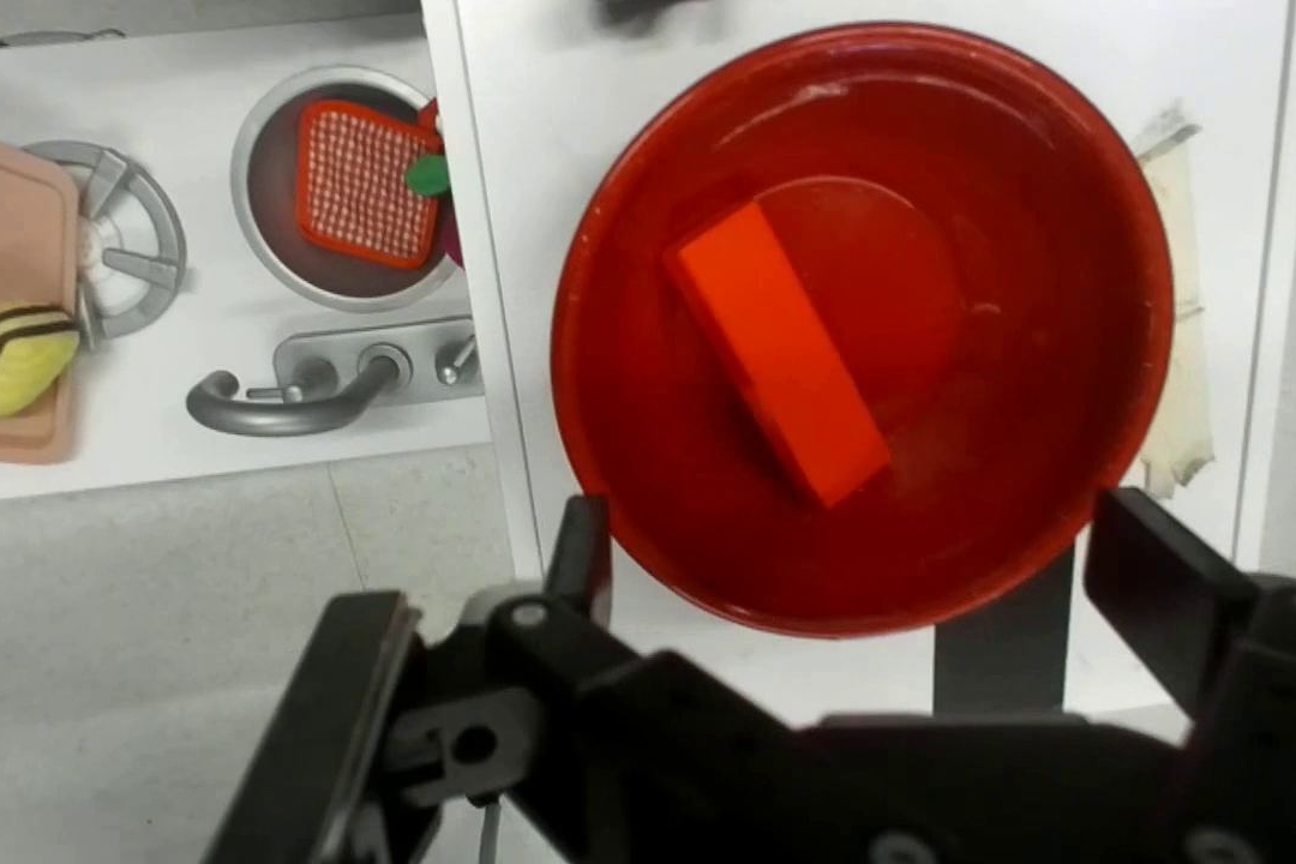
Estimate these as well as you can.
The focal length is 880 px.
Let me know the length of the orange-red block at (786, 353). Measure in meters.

I make the orange-red block at (786, 353) about 0.085 meters.

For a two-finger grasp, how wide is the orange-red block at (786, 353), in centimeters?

About 2.9 centimeters, judging by the image.

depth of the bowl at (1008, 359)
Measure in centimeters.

Maybe 25.2 centimeters.

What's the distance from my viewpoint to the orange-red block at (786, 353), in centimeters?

Close to 24.2 centimeters.

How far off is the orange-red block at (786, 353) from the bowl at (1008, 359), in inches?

It's about 2.6 inches.

